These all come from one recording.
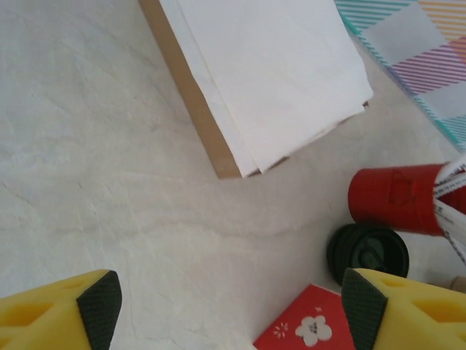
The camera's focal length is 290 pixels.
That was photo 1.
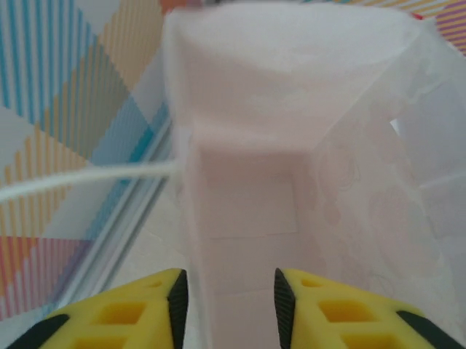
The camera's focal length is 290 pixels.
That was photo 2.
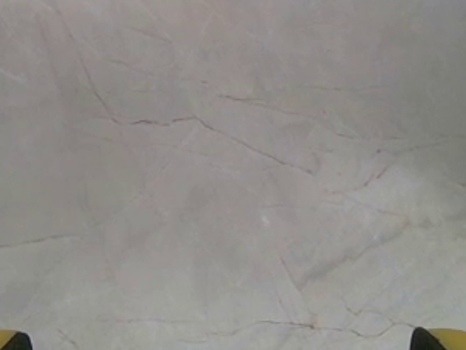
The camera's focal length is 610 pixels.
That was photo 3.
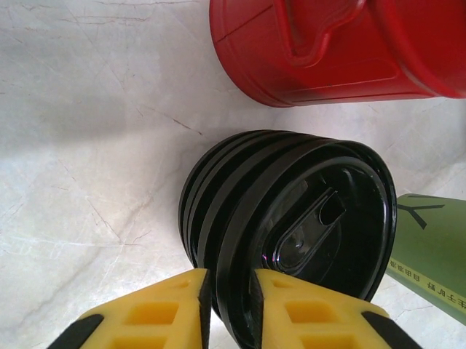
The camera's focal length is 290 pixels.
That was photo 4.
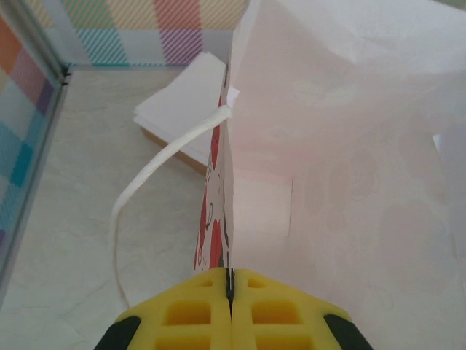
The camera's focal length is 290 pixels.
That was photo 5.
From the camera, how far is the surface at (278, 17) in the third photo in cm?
approximately 29.0 centimetres
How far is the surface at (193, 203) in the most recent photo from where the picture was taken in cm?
approximately 50.4 centimetres
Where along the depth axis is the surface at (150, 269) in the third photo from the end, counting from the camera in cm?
approximately 24.7 centimetres
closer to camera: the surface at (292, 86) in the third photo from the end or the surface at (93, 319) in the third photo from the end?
the surface at (93, 319) in the third photo from the end
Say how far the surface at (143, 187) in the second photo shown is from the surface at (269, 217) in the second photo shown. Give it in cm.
approximately 17.5 centimetres
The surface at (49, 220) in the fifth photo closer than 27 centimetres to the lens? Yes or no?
no
